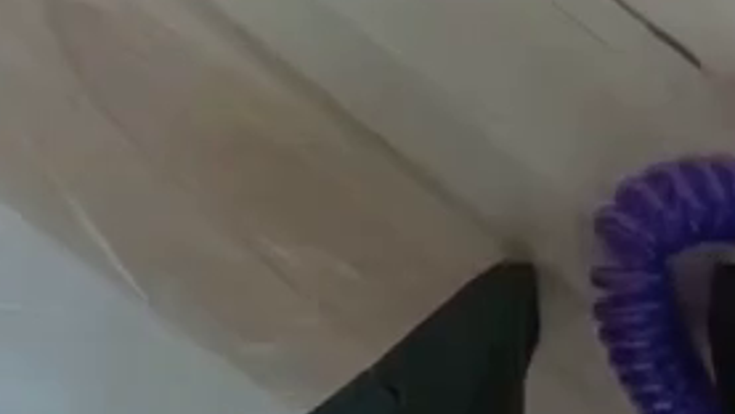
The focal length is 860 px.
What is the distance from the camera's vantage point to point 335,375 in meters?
0.109

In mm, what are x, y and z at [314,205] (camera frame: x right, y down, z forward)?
(-6, 0, 102)

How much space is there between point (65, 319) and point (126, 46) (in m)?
0.034

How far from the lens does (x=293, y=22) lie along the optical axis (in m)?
0.096

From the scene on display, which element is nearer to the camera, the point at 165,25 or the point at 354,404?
the point at 354,404

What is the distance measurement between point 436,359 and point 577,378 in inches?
1.33

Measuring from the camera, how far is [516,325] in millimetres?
91

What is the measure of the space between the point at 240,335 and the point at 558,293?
0.126 feet

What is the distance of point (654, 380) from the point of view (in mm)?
100

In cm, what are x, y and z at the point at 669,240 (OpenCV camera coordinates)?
(3.5, 0.4, 9.5)

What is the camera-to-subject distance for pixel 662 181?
0.095 m

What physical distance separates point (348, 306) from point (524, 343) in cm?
2.2

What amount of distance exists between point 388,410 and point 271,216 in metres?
0.039

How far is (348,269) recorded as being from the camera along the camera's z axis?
10.4 centimetres

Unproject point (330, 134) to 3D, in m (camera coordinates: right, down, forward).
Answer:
(-0.004, -0.008, 0.099)

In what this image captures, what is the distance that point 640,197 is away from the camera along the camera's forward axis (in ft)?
0.313

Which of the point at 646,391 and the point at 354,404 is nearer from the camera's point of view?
the point at 354,404

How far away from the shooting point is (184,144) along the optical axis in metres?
0.102

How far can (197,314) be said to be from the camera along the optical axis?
0.109 metres

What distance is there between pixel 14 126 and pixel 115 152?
11mm
